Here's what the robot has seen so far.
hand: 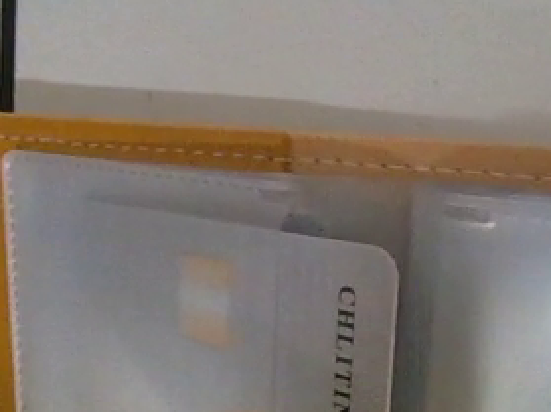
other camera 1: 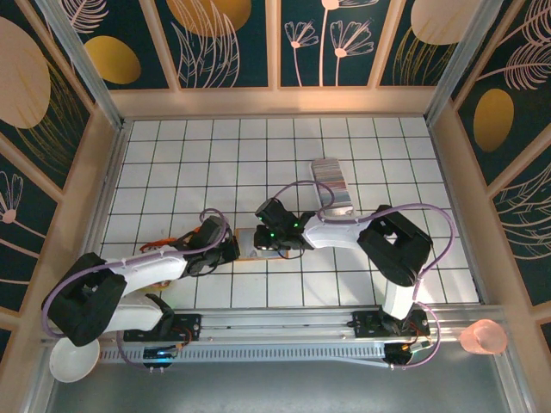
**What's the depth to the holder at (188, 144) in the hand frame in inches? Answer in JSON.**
{"result_in": 4.4}

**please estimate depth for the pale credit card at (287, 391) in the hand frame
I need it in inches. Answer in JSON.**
{"result_in": 3.9}

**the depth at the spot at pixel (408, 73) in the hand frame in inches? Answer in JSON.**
{"result_in": 3.8}

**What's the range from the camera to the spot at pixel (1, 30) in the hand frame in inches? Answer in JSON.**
{"result_in": 5.3}

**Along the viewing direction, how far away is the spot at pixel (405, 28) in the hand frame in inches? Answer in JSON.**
{"result_in": 3.8}

